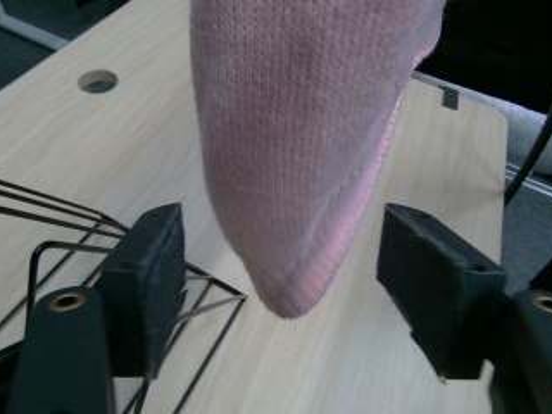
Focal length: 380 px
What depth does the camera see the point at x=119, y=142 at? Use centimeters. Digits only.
41.6
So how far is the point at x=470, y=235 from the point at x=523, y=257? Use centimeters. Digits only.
100.8
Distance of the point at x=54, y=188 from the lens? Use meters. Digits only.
0.368
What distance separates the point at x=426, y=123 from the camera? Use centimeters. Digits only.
51.9
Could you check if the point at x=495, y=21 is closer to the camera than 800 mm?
No.
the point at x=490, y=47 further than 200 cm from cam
No.
